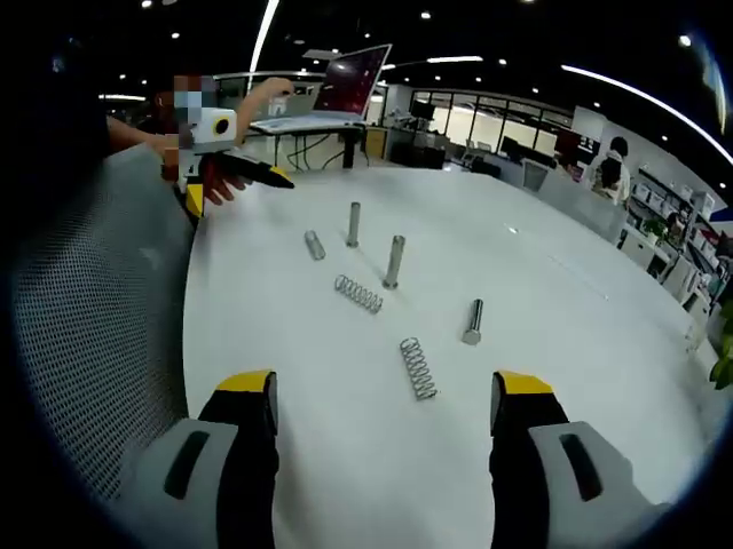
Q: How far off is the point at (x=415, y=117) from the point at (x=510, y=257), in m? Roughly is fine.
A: 4.58m
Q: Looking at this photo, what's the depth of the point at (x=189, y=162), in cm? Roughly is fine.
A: 23cm
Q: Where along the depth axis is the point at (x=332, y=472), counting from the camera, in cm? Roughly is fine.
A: 10cm
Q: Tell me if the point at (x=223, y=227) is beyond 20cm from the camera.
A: yes
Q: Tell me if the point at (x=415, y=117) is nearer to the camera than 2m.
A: no
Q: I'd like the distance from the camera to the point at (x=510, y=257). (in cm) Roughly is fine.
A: 35cm
